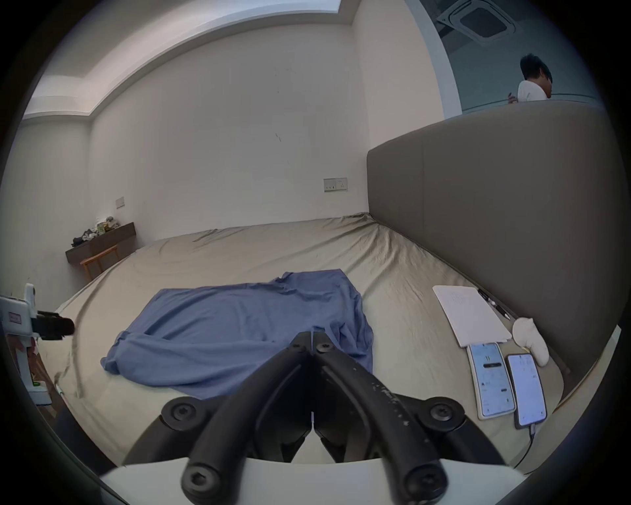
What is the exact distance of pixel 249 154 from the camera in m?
1.200

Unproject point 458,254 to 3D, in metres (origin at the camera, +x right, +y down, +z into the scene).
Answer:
(0.449, 0.006, 0.473)

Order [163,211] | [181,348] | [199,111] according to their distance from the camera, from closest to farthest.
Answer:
[181,348]
[199,111]
[163,211]

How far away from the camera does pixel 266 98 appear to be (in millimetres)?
1046

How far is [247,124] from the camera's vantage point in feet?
3.647

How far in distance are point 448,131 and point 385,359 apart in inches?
25.39

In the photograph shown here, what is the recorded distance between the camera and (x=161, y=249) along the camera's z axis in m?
1.053

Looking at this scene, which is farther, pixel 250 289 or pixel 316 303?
pixel 250 289

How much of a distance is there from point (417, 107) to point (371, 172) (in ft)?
1.946

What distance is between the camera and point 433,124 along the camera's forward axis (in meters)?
0.467

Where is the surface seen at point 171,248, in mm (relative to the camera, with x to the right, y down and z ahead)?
(-986, -30, 1026)

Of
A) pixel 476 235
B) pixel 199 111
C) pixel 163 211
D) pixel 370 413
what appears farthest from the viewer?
pixel 163 211

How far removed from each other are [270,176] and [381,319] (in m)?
1.240

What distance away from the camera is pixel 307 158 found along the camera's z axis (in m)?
1.242

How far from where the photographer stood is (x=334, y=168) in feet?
4.196

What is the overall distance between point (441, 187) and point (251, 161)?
4.040 feet

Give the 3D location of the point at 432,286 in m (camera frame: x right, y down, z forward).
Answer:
(0.323, 0.094, 0.449)

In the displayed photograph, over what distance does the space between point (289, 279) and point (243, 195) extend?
3.335 ft

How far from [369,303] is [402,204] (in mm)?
597

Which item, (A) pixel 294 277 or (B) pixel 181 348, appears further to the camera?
(A) pixel 294 277

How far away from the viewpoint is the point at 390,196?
933mm

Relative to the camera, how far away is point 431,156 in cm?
52.0

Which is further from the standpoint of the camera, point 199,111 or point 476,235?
point 199,111
